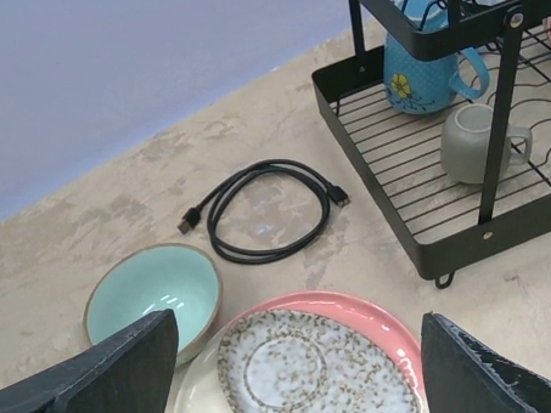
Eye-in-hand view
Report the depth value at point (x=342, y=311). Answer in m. 0.451 m
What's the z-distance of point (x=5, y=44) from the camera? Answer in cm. 58.3 cm
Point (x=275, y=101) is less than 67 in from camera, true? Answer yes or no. Yes
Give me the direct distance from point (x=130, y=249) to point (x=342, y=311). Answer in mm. 250 mm
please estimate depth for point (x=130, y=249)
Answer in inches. 22.7 in
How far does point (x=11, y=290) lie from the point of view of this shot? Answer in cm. 57.9 cm
